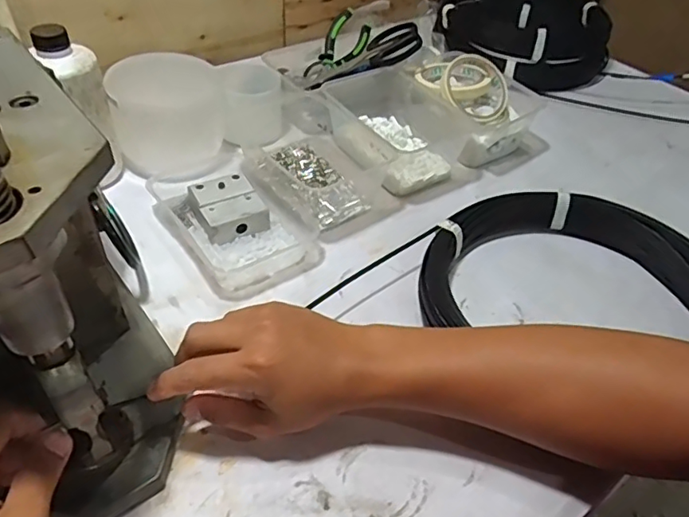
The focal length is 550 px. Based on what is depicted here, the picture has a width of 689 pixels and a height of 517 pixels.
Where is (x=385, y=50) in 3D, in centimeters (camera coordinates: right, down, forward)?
(5.3, -26.7, 70.9)

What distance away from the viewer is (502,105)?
696 mm

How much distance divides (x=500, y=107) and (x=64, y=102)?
527 millimetres

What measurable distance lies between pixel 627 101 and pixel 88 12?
79.9 centimetres

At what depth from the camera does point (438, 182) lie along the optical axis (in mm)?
661

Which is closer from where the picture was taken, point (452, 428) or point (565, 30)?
point (452, 428)

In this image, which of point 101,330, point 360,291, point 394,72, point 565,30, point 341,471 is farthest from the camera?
point 565,30

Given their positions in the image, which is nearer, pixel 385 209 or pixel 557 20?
pixel 385 209

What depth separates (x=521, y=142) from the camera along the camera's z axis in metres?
0.714

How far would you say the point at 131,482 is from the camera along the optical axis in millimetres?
372

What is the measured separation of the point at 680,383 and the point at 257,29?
0.897m

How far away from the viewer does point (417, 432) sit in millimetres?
422

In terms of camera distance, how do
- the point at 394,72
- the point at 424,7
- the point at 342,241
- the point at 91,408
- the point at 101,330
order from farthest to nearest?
the point at 424,7 → the point at 394,72 → the point at 342,241 → the point at 101,330 → the point at 91,408

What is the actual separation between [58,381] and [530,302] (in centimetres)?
40.4

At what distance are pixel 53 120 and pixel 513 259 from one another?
42.9 centimetres

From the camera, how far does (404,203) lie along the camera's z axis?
2.077 feet

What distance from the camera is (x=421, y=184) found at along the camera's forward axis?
0.639m

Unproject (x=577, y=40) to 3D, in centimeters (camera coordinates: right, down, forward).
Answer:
(38.5, -36.0, 90.2)

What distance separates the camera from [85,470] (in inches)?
14.35

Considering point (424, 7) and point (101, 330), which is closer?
point (101, 330)

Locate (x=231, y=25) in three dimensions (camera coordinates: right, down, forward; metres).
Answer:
(-0.192, -0.400, 0.951)

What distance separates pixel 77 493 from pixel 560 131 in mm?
672

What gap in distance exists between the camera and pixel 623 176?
0.703 metres
